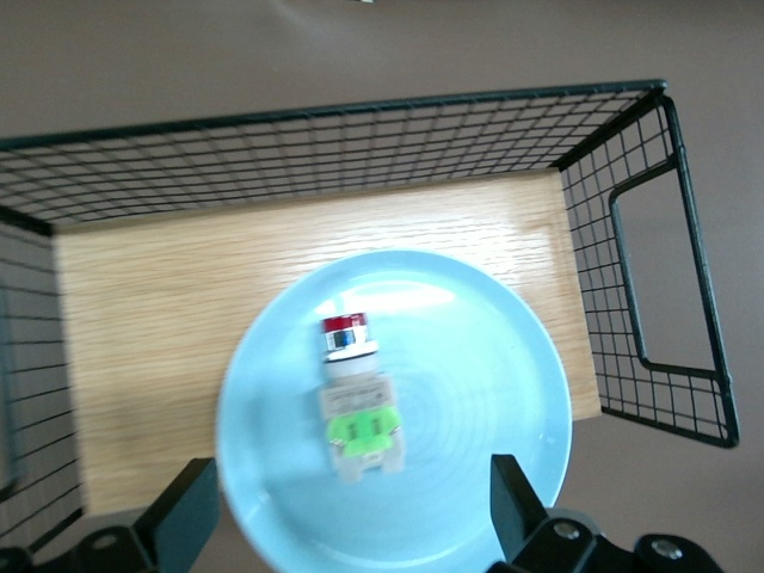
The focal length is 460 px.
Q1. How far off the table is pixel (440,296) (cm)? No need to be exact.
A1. Roughly 17 centimetres.

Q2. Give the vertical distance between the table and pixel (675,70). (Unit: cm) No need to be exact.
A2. Roughly 0 centimetres.

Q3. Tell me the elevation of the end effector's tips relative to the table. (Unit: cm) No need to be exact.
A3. Roughly 26 centimetres.

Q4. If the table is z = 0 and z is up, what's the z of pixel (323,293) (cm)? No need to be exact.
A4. Roughly 17 centimetres.

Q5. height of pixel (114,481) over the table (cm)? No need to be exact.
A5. Roughly 16 centimetres.

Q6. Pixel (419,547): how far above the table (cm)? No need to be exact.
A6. Roughly 17 centimetres.

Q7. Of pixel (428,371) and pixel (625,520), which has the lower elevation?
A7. Pixel (625,520).

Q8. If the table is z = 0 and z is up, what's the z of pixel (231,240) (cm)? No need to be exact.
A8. Roughly 16 centimetres.

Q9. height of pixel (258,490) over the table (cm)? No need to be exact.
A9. Roughly 18 centimetres.

